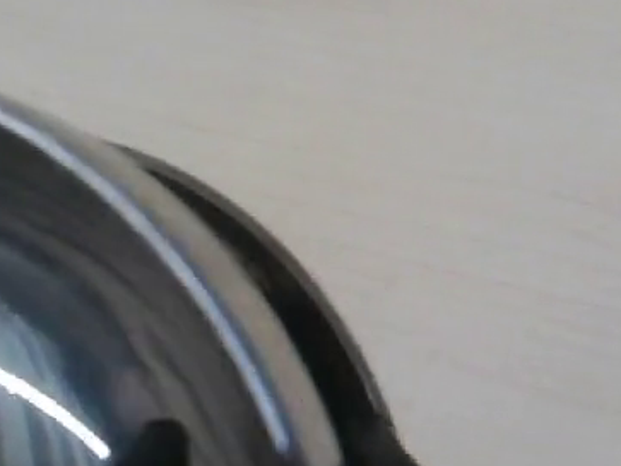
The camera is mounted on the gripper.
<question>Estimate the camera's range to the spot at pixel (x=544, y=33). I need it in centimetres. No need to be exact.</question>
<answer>19 cm</answer>
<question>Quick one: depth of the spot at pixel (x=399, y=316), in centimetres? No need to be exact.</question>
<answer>19 cm</answer>
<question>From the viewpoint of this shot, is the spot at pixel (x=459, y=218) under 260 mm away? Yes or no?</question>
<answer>yes</answer>
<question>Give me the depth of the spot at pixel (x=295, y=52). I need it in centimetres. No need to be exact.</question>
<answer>20 cm</answer>
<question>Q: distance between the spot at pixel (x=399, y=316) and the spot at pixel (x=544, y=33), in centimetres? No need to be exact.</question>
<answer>7 cm</answer>
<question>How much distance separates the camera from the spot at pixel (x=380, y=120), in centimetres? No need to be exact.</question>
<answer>20 cm</answer>
